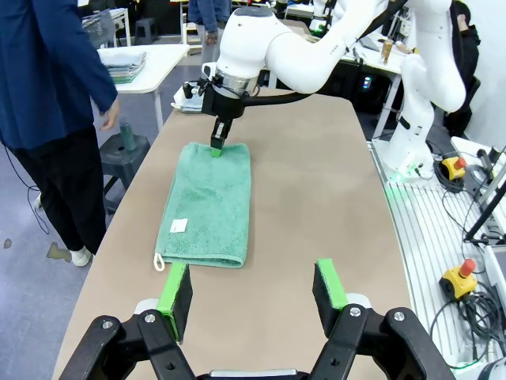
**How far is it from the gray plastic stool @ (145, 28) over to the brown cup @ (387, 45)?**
Approximately 3495 mm.

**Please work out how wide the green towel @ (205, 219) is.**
Approximately 168 mm.

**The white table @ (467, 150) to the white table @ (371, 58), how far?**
Approximately 1075 mm.

